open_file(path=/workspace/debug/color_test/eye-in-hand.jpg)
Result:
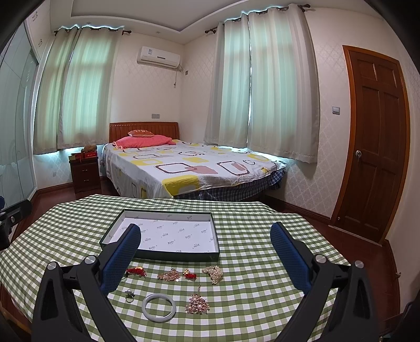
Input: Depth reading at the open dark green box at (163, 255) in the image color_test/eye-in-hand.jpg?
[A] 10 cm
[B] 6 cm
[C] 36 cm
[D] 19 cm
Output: C
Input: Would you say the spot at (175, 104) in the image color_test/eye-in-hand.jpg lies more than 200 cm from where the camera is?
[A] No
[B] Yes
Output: B
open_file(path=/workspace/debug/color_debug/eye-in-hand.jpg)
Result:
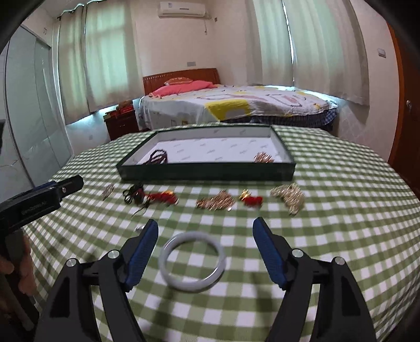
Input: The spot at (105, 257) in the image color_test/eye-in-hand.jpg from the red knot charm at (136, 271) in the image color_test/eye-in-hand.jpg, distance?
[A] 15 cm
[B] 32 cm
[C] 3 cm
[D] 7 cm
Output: B
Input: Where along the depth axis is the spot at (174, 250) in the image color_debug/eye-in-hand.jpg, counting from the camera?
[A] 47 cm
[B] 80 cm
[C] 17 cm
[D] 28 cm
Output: C
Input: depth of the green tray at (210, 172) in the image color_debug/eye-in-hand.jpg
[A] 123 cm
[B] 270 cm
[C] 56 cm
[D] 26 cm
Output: D
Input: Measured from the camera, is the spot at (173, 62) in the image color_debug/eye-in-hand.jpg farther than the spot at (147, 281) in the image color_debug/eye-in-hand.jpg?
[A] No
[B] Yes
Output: B
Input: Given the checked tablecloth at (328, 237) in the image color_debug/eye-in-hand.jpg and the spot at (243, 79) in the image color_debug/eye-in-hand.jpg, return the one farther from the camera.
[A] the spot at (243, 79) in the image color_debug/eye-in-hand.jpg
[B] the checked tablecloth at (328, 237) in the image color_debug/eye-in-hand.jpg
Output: A
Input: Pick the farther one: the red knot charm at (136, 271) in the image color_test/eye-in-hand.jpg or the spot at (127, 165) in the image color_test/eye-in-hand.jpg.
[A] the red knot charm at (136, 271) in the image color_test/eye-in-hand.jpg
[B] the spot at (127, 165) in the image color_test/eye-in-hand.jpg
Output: B
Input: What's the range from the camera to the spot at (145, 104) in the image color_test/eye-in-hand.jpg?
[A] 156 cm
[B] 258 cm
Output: B
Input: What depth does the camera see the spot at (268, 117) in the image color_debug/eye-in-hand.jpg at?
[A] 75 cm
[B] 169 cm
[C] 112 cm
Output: A
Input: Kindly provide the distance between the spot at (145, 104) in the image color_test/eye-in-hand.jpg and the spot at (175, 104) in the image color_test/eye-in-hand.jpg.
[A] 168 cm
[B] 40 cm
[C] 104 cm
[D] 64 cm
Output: D
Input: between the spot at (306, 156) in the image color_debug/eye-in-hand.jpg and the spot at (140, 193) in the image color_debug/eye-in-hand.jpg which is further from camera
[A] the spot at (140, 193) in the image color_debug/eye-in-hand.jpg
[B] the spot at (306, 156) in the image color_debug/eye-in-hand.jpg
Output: B
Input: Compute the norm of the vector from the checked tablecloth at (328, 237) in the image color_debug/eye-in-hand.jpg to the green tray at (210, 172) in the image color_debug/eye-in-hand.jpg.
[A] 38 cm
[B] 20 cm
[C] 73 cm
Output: B
